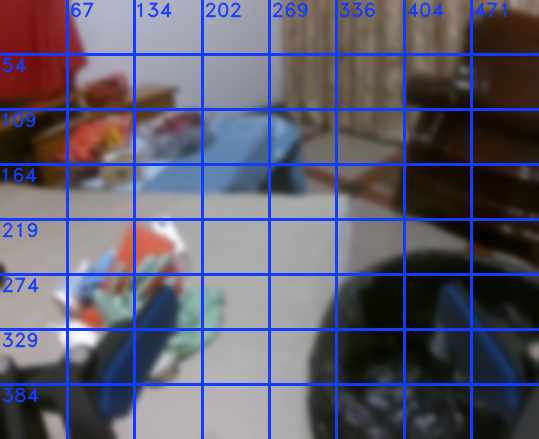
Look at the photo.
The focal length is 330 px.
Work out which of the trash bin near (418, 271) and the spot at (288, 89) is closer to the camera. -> Should be the trash bin near (418, 271).
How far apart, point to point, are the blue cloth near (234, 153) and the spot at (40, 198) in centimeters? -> The distance is about 60.3 cm.
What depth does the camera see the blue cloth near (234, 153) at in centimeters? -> Its depth is about 87.1 cm.
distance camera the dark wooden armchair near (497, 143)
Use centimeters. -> Close to 116.4 cm.
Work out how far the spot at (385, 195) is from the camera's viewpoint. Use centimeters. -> Estimated at 154.2 cm.
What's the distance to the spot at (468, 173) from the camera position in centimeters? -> Roughly 105.3 cm.
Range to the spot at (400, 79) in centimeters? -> It's roughly 187.9 cm from the lens.
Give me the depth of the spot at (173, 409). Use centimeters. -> The depth is 29.7 cm.
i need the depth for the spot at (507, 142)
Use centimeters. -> Approximately 116.4 cm.
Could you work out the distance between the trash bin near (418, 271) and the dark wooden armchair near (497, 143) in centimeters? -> Best guess: 118.3 cm.
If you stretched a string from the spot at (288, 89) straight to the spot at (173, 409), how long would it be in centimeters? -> That's roughly 265.2 cm.
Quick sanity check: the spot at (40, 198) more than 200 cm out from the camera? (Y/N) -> N
